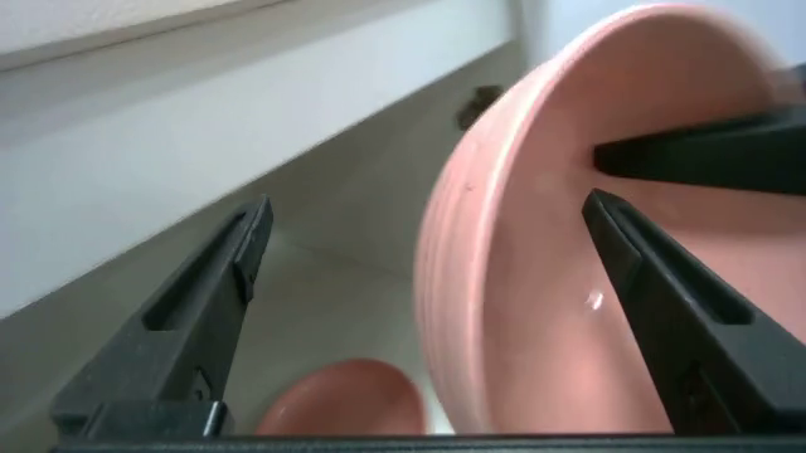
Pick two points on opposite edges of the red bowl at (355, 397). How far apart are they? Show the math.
True span ≈ 13.0 cm
Edge pixels: (280, 397), (421, 397)
Apparent span = 421 - 280 = 141 px
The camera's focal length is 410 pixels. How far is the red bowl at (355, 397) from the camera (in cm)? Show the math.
Depth = focal length * true span / apparent span = 410 * 13.0 / 141 = 37.8 cm
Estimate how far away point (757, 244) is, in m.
0.161
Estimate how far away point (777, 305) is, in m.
0.157
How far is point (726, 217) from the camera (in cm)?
16.4
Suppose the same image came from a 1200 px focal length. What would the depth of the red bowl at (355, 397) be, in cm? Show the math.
Depth = focal length * true span / apparent span = 1200 * 13.0 / 141 = 110.6 cm
